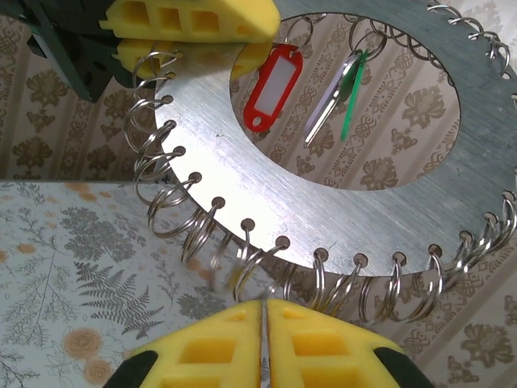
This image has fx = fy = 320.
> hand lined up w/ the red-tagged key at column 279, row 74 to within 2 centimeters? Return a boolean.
False
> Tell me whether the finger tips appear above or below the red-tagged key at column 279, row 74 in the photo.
Below
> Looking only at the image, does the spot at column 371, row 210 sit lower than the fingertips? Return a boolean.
False
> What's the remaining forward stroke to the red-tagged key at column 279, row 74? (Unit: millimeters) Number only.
93
